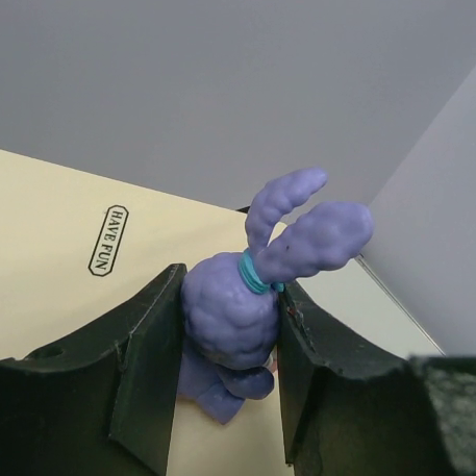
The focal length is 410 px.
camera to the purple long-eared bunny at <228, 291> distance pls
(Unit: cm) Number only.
11.8

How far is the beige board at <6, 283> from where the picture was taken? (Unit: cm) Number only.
15.3

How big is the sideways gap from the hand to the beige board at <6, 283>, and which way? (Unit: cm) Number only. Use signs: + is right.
-8.5

